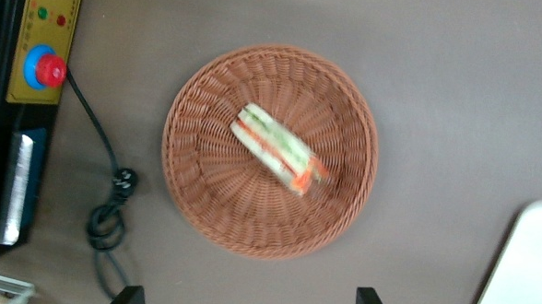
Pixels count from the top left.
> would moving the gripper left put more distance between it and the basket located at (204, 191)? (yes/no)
no
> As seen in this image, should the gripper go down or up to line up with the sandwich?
up
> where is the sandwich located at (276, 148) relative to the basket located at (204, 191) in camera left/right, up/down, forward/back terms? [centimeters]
10.8 centimetres to the right, 5.5 centimetres up and 9.6 centimetres back
